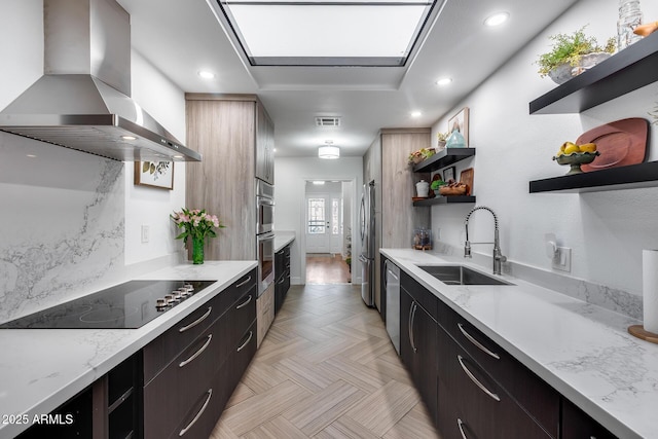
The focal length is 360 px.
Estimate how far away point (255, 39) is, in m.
2.348
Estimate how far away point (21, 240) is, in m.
1.503
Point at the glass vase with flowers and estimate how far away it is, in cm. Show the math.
Pixel: (196, 229)
Edge pixels: (191, 209), (203, 262)
Size in the image = sqrt((203 - 191)^2 + (262 - 209)^2) = 54 px
True size: about 39.8 cm
Distance from the camera = focal length * true size / size in the image = 360 * 39.8 / 54 = 265.3 cm
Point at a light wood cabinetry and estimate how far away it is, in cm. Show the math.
Pixel: (228, 168)
Edge pixels: (224, 96), (232, 258)
Size in the image = sqrt((232 - 224)^2 + (258 - 96)^2) = 162 px
True size: about 129.7 cm
Distance from the camera = focal length * true size / size in the image = 360 * 129.7 / 162 = 288.2 cm
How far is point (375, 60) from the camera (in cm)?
245.0
